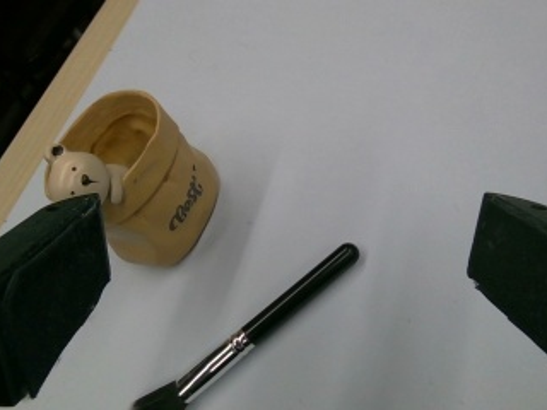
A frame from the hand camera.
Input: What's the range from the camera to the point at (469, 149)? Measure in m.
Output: 0.212 m
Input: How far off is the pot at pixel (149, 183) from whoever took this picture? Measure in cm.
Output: 18.8 cm
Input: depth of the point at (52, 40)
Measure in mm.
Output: 995 mm
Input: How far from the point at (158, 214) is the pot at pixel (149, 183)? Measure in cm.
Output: 2.0 cm
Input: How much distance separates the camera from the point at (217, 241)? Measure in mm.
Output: 237 mm
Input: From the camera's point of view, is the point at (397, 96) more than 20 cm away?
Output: Yes
